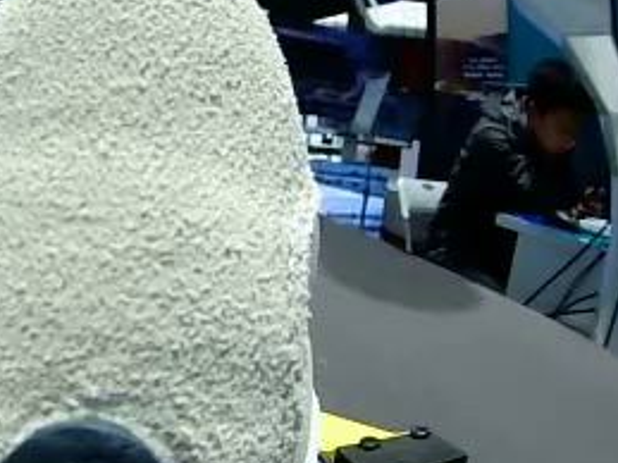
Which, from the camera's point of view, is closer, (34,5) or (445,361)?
(34,5)

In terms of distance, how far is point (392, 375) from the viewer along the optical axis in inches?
9.46

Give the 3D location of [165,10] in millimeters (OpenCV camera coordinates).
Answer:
(-18, -30, 62)

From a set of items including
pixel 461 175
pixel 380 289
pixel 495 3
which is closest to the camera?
pixel 380 289

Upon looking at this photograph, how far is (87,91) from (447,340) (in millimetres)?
280

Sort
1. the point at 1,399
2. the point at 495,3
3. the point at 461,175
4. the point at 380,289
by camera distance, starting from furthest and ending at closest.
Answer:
the point at 495,3 → the point at 461,175 → the point at 380,289 → the point at 1,399

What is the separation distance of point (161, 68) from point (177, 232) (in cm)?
2.2

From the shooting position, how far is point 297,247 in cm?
6.9

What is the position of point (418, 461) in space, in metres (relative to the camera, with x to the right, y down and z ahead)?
(0.021, 0.037, 0.077)

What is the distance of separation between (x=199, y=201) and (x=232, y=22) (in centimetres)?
2.7

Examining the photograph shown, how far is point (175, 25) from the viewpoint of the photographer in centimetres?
6.3

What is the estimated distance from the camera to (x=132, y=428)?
52 mm

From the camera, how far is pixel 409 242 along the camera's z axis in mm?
1861

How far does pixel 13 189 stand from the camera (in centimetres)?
5.3

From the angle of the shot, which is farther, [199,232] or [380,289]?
[380,289]

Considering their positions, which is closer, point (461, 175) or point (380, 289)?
point (380, 289)

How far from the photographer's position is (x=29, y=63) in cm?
5.5

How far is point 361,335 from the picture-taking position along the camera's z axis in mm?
285

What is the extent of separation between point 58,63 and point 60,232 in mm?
22

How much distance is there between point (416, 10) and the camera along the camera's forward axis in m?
4.759

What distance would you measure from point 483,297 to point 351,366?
0.205m

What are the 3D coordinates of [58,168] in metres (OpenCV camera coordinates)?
(-0.030, -0.008, 0.055)

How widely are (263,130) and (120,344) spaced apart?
3.4 cm
